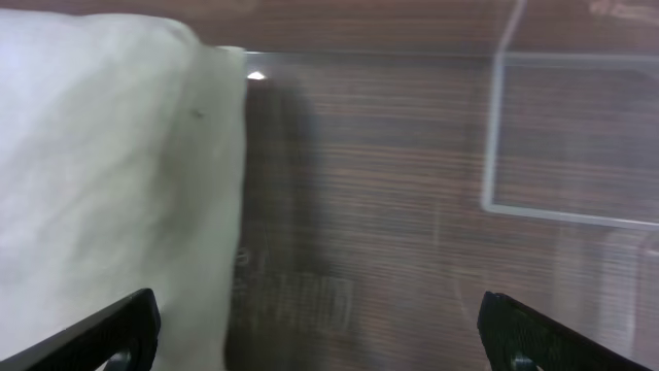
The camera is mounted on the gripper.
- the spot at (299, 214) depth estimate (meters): 0.161
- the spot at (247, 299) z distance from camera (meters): 0.162
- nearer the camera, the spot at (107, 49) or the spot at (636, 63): spot at (107, 49)
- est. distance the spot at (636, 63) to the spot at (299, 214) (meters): 0.160
